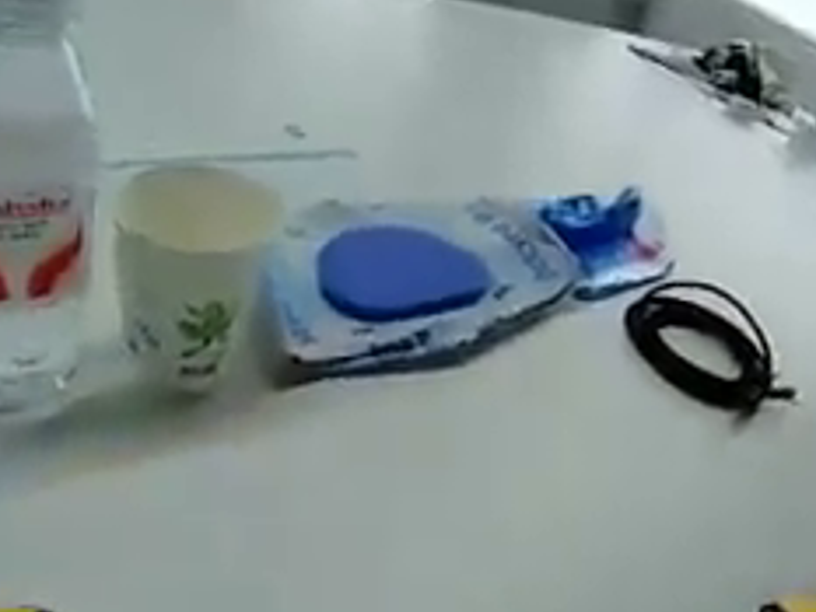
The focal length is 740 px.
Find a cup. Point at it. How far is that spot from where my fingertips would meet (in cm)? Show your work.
Where the fingertips would meet: pixel (392, 578), depth ≈ 12.4 cm
Cup: pixel (162, 250), depth ≈ 25.5 cm
Ahead = object depth − fingertip depth = 25.5 − 12.4 = 13.1 cm
Right of the fingertips ≈ -8.5 cm
Down from the fingertips ≈ -6.6 cm
Distance = √(ahead² + right² + down²) = √(13.1² + (-8.5)² + (-6.6)²) = 17.0 cm
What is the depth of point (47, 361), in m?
0.26
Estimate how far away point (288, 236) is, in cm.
41.2
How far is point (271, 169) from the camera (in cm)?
50.4
